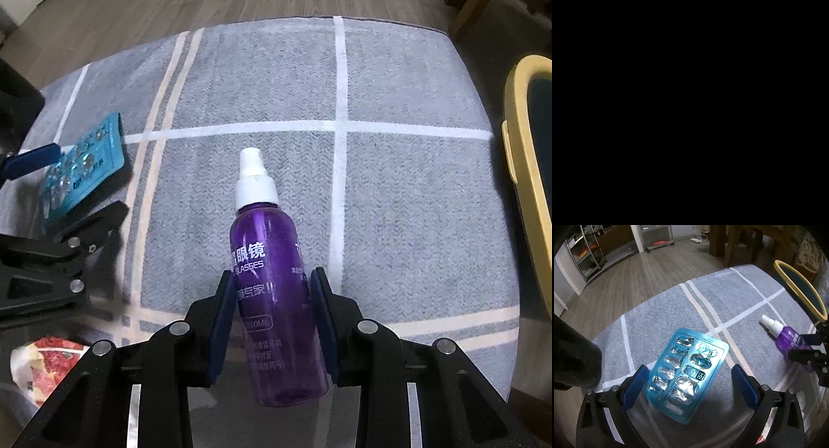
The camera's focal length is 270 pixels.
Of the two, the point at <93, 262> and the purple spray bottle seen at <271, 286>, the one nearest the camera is the purple spray bottle seen at <271, 286>.
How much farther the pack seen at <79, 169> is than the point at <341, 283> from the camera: 0.021 metres.
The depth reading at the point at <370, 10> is 0.456 metres.
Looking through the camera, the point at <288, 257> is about 0.111 metres away.
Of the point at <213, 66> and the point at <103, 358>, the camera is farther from the point at <213, 66>.
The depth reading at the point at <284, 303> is 0.101 metres.
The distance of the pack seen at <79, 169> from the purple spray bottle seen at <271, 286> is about 0.162 metres.
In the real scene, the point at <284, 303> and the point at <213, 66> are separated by 0.169 metres, point to point.
